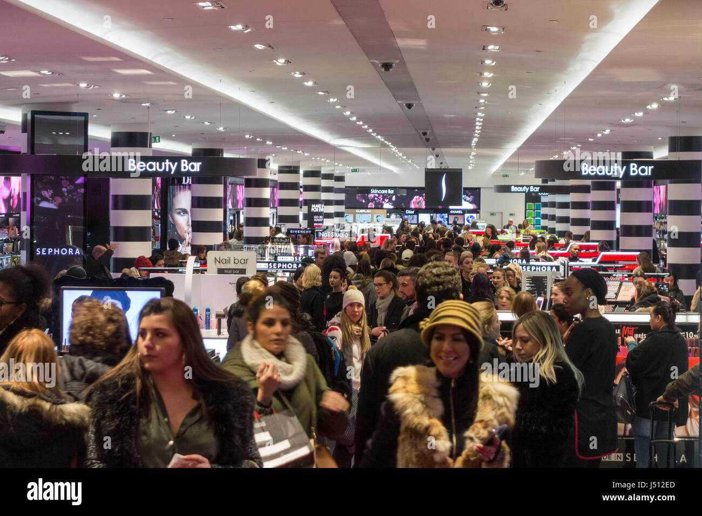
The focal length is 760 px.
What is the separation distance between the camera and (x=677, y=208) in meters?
15.6

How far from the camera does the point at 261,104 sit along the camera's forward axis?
13789mm

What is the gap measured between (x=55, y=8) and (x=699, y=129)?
12469 mm

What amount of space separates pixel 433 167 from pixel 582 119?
17.6 m

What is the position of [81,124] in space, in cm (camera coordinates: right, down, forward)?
(-447, -222, 1262)

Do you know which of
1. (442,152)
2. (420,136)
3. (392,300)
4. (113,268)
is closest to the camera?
(392,300)

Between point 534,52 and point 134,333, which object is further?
point 534,52

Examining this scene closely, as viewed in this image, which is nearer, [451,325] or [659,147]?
[451,325]

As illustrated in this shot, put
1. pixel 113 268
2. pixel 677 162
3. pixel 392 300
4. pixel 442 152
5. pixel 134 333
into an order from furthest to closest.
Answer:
pixel 442 152, pixel 113 268, pixel 677 162, pixel 392 300, pixel 134 333

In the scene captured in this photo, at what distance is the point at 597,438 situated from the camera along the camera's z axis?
3863 millimetres

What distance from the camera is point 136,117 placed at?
1448 cm

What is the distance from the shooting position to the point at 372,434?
2.77 m

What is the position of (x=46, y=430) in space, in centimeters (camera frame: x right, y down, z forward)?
(-111, 63, 277)

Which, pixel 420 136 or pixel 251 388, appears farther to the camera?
pixel 420 136

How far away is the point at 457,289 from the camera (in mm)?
3359

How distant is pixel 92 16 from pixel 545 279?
6.11m

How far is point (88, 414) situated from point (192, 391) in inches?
19.3

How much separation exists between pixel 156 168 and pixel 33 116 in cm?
279

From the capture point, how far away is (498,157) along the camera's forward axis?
3008cm

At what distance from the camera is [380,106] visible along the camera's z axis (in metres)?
14.0

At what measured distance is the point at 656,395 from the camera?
5.09 meters

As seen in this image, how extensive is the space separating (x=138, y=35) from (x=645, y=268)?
748 cm

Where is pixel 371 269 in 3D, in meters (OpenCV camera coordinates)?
(0.25, 0.13, 9.26)
